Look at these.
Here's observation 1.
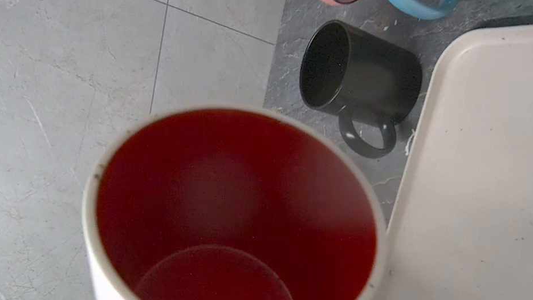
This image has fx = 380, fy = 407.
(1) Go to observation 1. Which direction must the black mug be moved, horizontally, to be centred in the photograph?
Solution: Left
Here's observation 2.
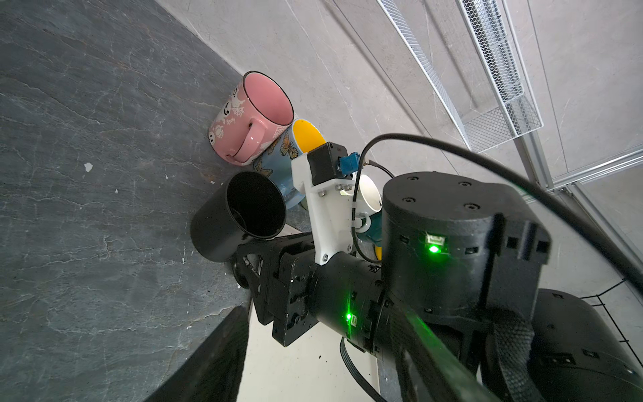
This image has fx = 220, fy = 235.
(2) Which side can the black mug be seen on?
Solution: Left
